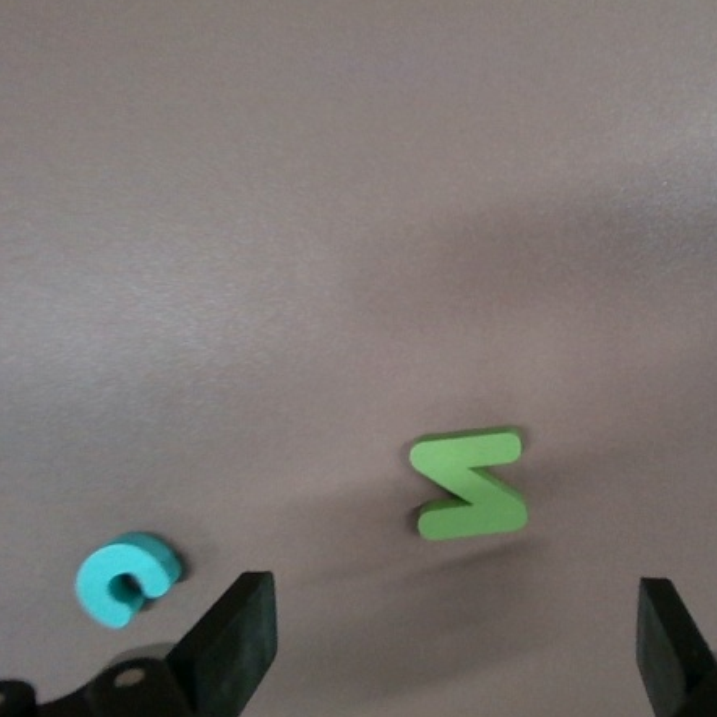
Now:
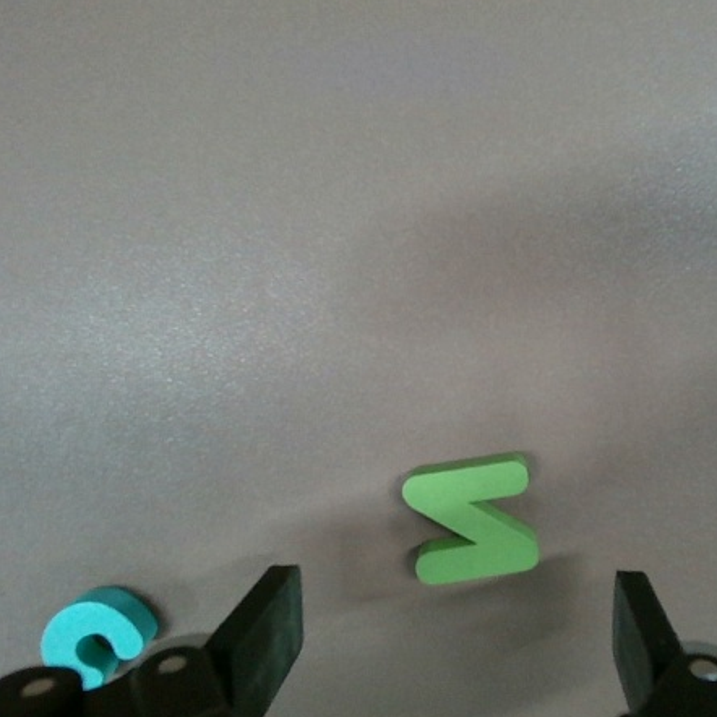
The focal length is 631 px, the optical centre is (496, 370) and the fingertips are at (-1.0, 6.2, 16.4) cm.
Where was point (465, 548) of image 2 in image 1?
[462, 508]
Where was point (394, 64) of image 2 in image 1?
[420, 76]
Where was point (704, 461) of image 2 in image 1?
[675, 440]
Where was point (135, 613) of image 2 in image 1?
[162, 557]
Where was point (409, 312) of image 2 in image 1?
[422, 297]
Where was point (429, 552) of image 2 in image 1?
[430, 511]
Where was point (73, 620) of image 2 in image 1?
[106, 560]
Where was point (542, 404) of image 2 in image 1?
[535, 384]
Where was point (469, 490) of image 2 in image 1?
[468, 457]
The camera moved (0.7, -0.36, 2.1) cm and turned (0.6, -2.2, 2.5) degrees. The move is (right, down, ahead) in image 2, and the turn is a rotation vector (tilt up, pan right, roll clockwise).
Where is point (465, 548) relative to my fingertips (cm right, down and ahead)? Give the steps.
Match in image 1: (462, 508)
Lens distortion: small
Corrected for the turn = (462, 508) rotated by (-0.6, 2.2, -2.5) degrees = (492, 516)
Parallax in y = 516 − 548 = -32 px
Pixels from centre = 516 − 370 = 146 px
Depth = (focal length × move down − pixels from centre × move ahead) ÷ parallax = (631 × (-0.36) − 146 × 2.1) ÷ (-32) = (-227.16 − 306.6) ÷ (-32) = -533.76 ÷ (-32) = 16.7 cm
Right of the camera = (x − centre x) × depth ÷ focal length = (465 − 496) × 16.7 ÷ 631 = -0.8 cm
Down from the camera = (y − centre y) × depth ÷ focal length = (548 − 370) × 16.7 ÷ 631 = 4.7 cm
From the fingertips = (right, down, depth) − fingertips = (-0.8, 4.7, 16.7) − (-1.0, 6.2, 16.4) = (0.2, -1.5, 0.3) cm
Is that point where the fingertips would close? maybe
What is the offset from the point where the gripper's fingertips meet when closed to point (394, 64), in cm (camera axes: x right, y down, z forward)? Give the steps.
Match in image 1: (420, 76)
Lens distortion: small
Corrected for the turn = (420, 76) rotated by (-0.6, 2.2, -2.5) degrees = (432, 88)
Parallax in x = 432 − 394 = 38 px
Pixels from centre = 432 − 496 = -64 px
Depth = (focal length × move right − pixels from centre × move ahead) ÷ parallax = (631 × 0.7 − (-64) × 2.1) ÷ 38 = (441.7 − (-134.4)) ÷ 38 = 576.1 ÷ 38 = 15.2 cm
Right of the camera = (x − centre x) × depth ÷ focal length = (394 − 496) × 15.2 ÷ 631 = -2.5 cm
Down from the camera = (y − centre y) × depth ÷ focal length = (64 − 370) × 15.2 ÷ 631 = -7.4 cm
From the fingertips = (right, down, depth) − fingertips = (-2.5, -7.4, 15.2) − (-1.0, 6.2, 16.4) = (-1.5, -13.6, -1.2) cm
Is that point where the fingertips would close? no
